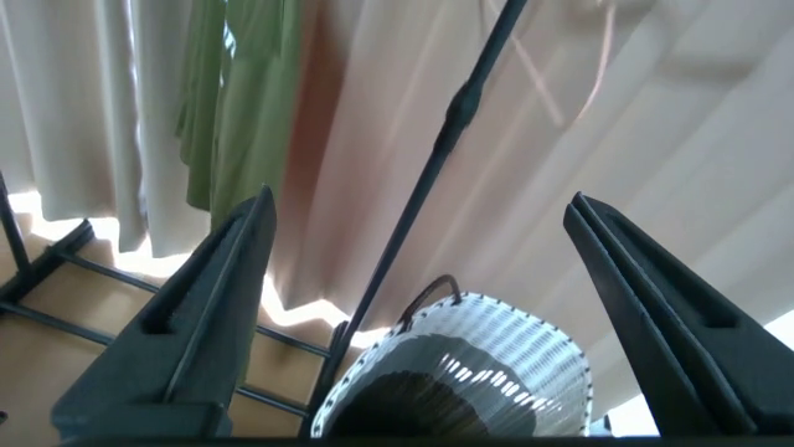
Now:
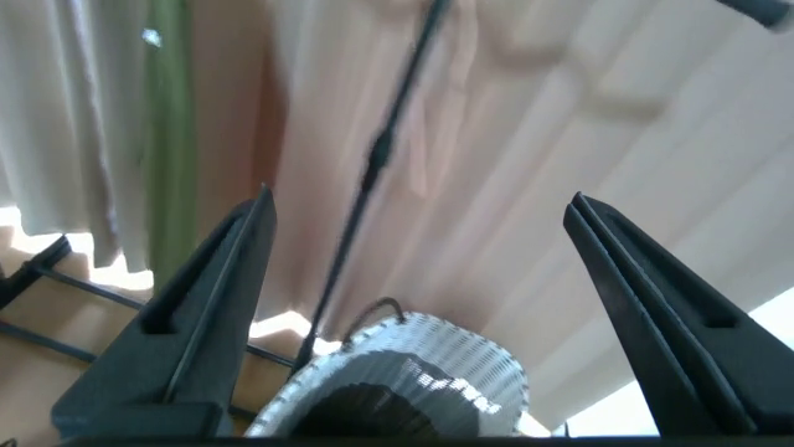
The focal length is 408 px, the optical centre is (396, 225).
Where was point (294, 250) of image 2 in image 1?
[334, 232]
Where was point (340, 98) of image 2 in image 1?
[400, 64]
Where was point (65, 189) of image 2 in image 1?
[91, 170]
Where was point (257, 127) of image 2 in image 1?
[304, 98]
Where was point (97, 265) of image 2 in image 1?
[122, 249]
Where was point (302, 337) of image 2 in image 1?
[332, 326]
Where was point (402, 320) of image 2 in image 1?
[457, 301]
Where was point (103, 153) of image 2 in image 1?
[137, 128]
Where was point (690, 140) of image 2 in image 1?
[774, 105]
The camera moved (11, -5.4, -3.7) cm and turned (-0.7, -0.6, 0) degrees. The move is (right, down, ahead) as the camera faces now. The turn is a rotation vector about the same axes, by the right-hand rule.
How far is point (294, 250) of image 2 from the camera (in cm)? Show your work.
Match in image 1: (334, 232)
Lens distortion: small
Corrected for the turn = (334, 232) rotated by (0.7, 0.6, 0) degrees = (338, 227)
Parallax in x = 338 - 294 = 44 px
Pixels from centre = 338 - 396 = -58 px
Depth = (focal length * move right - pixels from centre * move ahead) / parallax = (408 * 11 - (-58) * (-3.7)) / 44 = (4488 - 214.6) / 44 = 4273.4 / 44 = 97.1 cm
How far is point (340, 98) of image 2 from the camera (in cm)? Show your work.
Match in image 1: (400, 64)
Lens distortion: small
Corrected for the turn = (400, 64) rotated by (0.7, 0.6, 0) degrees = (404, 58)
Parallax in x = 404 - 340 = 64 px
Pixels from centre = 404 - 396 = 8 px
Depth = (focal length * move right - pixels from centre * move ahead) / parallax = (408 * 11 - 8 * (-3.7)) / 64 = (4488 - (-29.6)) / 64 = 4517.6 / 64 = 70.6 cm
